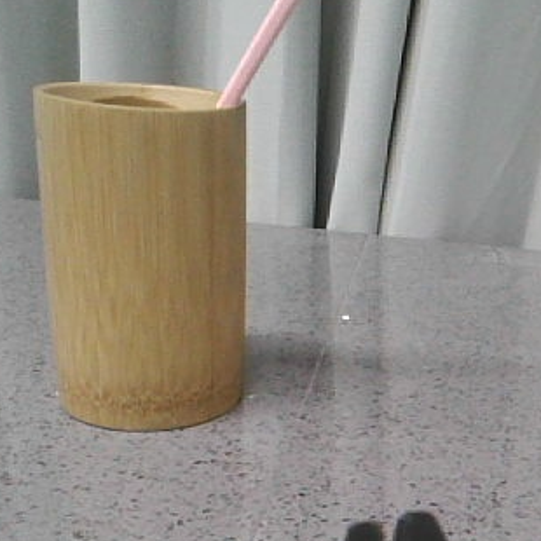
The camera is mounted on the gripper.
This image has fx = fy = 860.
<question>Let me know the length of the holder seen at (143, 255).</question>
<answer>14.8 centimetres</answer>
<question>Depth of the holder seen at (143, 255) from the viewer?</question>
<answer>31.9 centimetres</answer>
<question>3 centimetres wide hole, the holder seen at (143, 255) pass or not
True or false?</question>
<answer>False</answer>
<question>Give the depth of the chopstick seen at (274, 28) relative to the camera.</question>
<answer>32.5 centimetres</answer>
